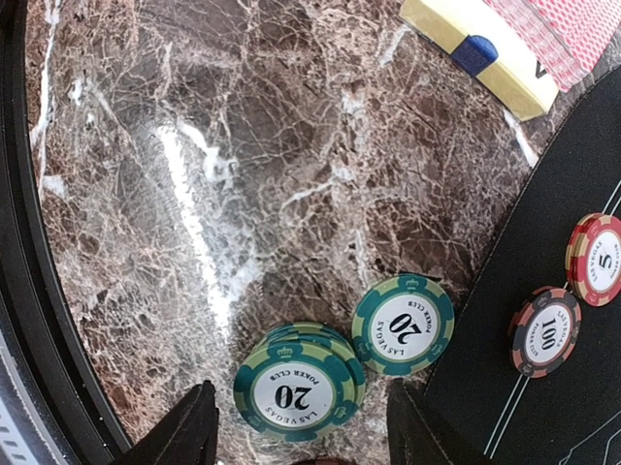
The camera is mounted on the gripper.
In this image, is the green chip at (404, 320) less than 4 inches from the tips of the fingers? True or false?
True

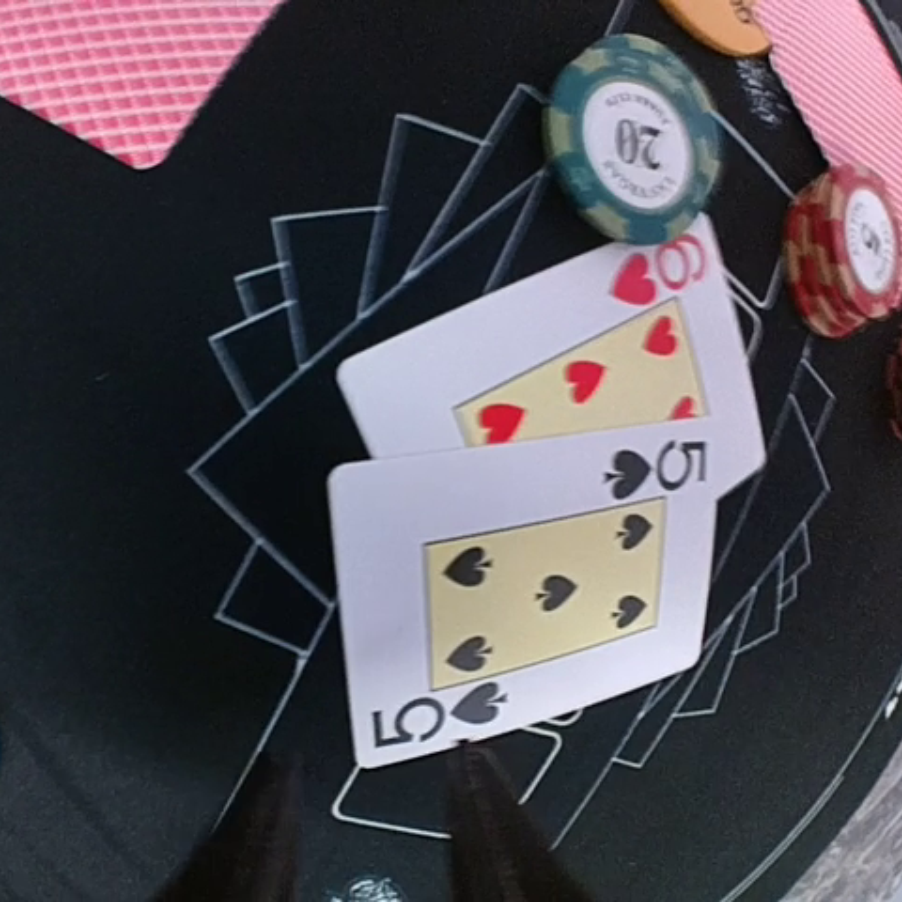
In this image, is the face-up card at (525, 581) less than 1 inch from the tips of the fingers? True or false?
False

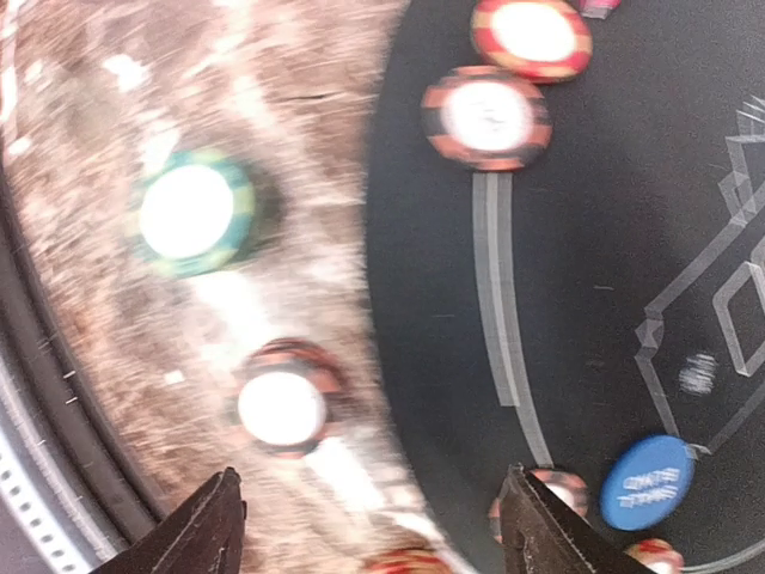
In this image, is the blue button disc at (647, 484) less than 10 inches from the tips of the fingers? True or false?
True

